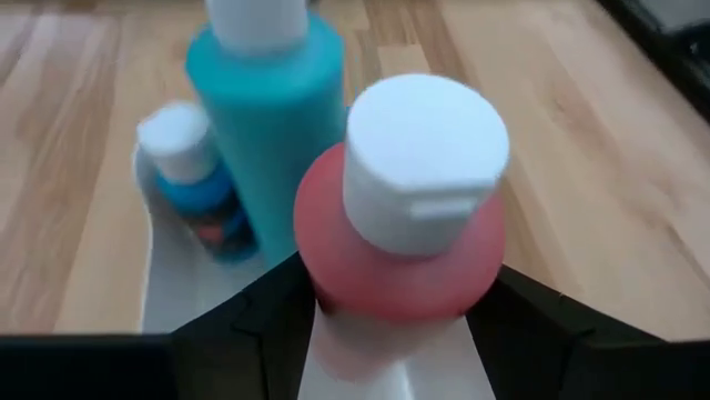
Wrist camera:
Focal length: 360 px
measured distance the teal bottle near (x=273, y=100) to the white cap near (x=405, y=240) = 2.3in
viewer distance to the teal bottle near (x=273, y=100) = 3.8in
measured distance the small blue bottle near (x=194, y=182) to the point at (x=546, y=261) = 8.3in
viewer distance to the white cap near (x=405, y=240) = 2.5in
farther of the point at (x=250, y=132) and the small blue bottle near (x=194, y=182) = the small blue bottle near (x=194, y=182)
